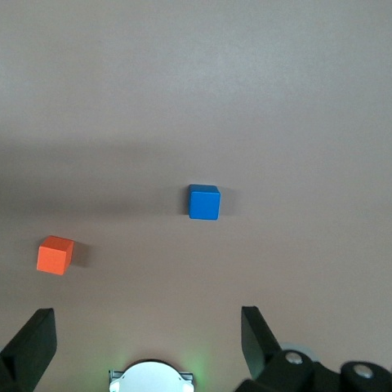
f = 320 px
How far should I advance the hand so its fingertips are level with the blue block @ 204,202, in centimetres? 37.2 cm
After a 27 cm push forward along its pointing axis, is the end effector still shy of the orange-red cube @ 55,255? yes
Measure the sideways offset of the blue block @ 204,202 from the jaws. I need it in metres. 0.073 m to the right
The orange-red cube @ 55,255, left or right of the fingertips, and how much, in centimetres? 19.1 cm to the left
